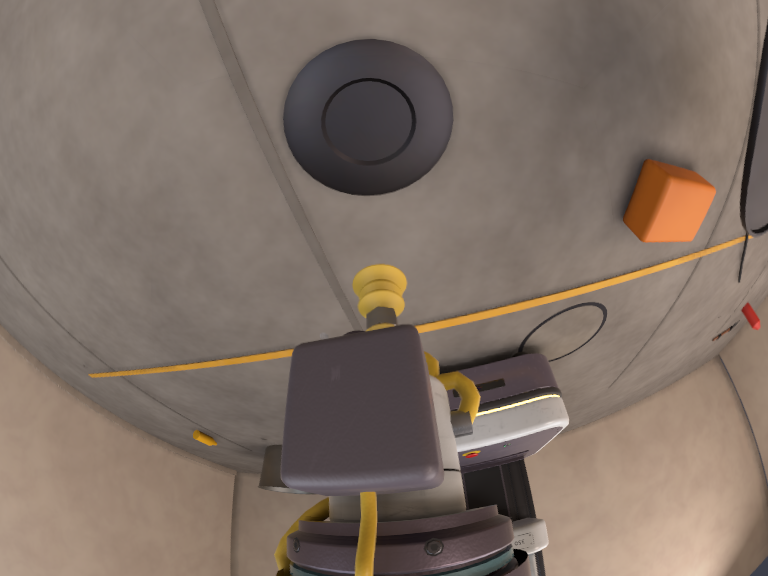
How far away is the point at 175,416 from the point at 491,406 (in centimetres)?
142.3

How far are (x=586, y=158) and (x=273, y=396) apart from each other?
1050 millimetres

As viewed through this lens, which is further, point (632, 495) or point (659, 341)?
point (632, 495)

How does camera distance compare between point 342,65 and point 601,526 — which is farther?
point 601,526

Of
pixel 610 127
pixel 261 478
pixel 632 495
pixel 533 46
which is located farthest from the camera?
pixel 632 495

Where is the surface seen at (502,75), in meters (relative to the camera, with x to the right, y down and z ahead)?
(0.153, -0.274, 0.293)

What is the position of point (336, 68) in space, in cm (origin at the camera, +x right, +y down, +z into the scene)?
(-5.5, -25.6, 27.7)

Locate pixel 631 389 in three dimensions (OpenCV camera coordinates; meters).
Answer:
(1.687, 0.692, 1.439)

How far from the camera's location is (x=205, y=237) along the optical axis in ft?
1.45

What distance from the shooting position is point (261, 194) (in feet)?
1.31

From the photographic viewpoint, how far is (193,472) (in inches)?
69.73

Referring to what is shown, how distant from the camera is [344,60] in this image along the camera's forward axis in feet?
0.89

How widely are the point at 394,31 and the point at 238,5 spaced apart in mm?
193

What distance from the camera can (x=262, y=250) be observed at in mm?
475

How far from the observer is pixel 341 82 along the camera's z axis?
0.950 ft

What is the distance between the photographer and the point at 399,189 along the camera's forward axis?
0.41 m

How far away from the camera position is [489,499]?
2.528ft

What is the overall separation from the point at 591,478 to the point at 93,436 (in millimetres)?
3571

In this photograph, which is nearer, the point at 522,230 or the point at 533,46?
the point at 533,46

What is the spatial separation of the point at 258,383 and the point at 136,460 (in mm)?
1677

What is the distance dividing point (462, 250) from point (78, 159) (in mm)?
723

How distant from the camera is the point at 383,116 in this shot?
0.33 meters

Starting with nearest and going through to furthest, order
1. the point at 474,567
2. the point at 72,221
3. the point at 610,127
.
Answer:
the point at 474,567
the point at 610,127
the point at 72,221
